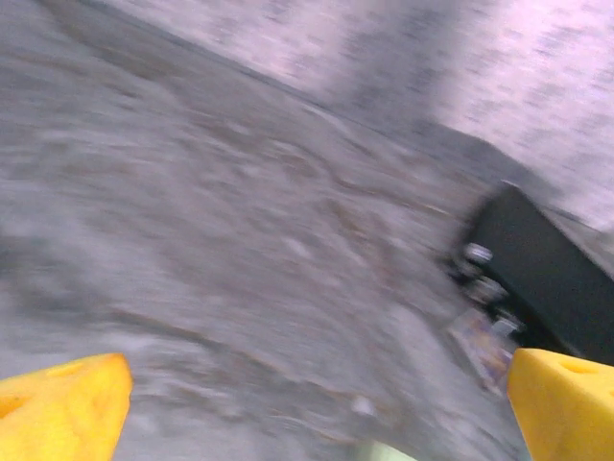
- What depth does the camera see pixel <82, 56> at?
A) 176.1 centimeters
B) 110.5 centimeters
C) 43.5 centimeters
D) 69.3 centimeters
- C)
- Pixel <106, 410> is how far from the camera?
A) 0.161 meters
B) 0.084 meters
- B)
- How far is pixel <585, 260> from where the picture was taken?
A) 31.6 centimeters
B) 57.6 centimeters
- B)
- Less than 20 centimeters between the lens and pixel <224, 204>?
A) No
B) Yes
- A)
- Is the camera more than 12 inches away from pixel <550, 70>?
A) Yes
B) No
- A)
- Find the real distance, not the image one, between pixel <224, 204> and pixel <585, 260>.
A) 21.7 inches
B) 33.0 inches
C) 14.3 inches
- A)
